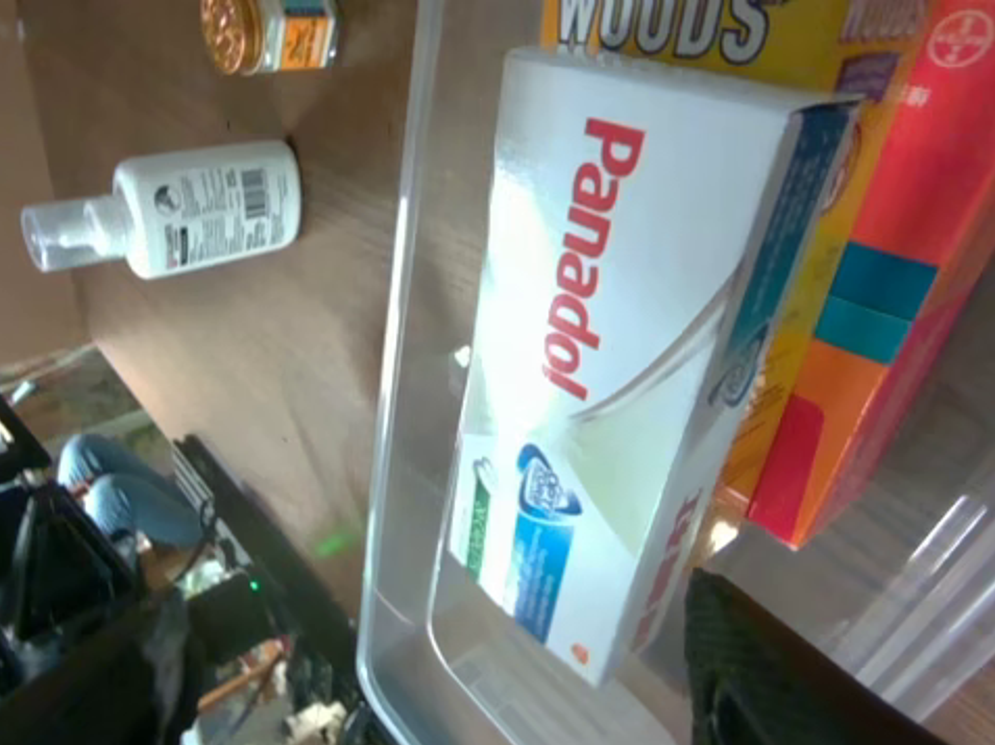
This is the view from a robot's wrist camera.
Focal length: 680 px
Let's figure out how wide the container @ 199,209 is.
Maybe 6 centimetres.
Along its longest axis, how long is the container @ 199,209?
About 14 centimetres, I think.
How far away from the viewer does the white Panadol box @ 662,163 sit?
About 10 centimetres from the camera.
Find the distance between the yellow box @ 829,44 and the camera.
10 centimetres, roughly.
